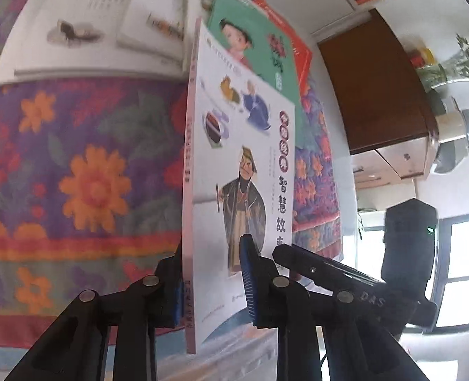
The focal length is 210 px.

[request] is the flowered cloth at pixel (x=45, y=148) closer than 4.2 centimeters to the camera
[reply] no
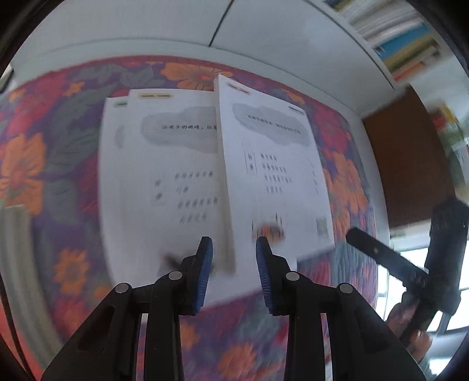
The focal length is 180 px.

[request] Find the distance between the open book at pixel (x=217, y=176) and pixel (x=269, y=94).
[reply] The open book at pixel (x=217, y=176) and pixel (x=269, y=94) sit about 17.5 centimeters from each other.
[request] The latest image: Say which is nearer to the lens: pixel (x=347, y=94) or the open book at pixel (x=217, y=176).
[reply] Comparing pixel (x=347, y=94) with the open book at pixel (x=217, y=176), the nearer to the camera is the open book at pixel (x=217, y=176).
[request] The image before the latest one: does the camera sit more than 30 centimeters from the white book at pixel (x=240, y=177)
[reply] no
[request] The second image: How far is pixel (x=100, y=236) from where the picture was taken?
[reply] The range from the camera to pixel (x=100, y=236) is 11.8 centimeters.
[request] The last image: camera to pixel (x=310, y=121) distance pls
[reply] From the lens, pixel (x=310, y=121) is about 26.9 centimeters away.
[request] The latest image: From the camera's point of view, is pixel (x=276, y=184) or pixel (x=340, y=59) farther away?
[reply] Comparing pixel (x=276, y=184) and pixel (x=340, y=59), the more distant object is pixel (x=340, y=59).
